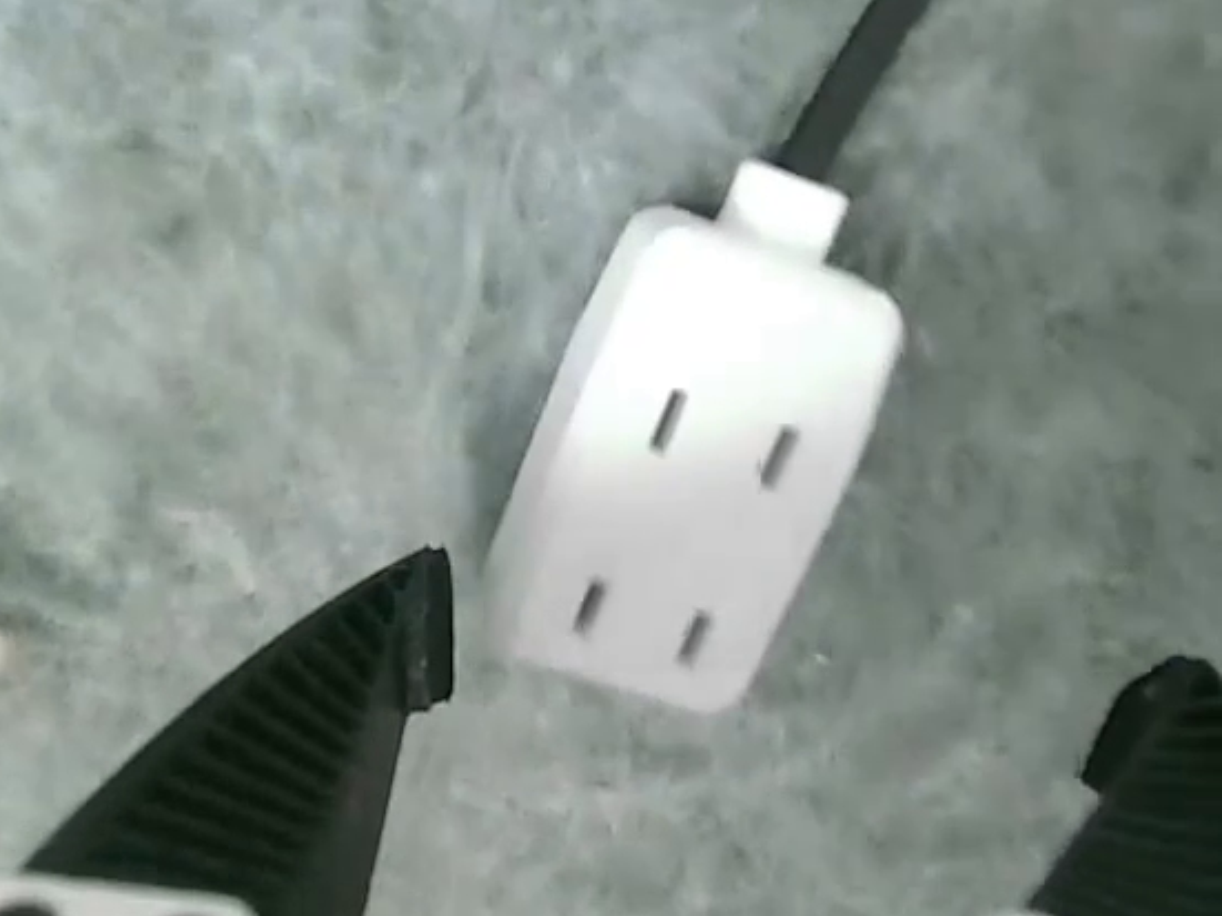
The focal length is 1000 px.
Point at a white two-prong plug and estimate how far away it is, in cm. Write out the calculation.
Position in the image: (706, 422)
Edge pixels: (601, 684), (803, 180)
Size in the image = sqrt((803 - 601)^2 + (684 - 180)^2) = 543 px
True size: about 6.0 cm
Distance from the camera = focal length * true size / size in the image = 1000 * 6.0 / 543 = 11.0 cm
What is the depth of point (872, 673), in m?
0.138
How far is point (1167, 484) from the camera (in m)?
0.125
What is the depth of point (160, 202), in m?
0.113
